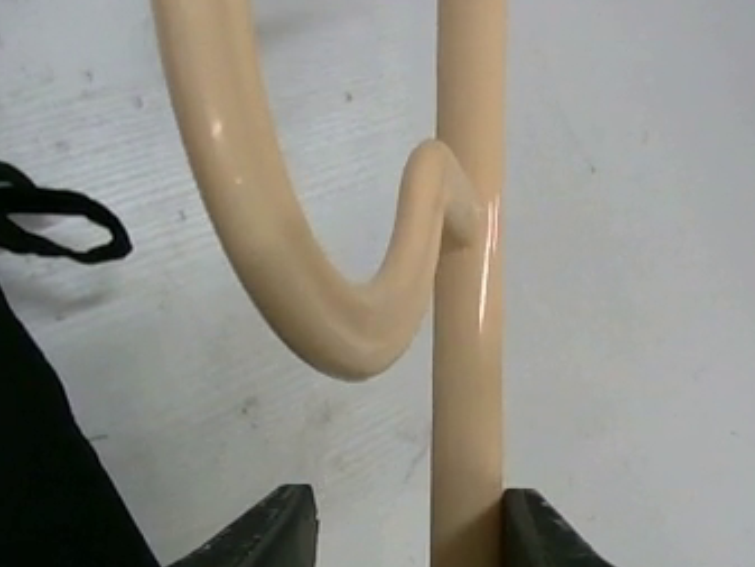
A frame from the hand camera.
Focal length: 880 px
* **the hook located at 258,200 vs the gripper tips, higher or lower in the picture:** higher
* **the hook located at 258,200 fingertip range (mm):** 82
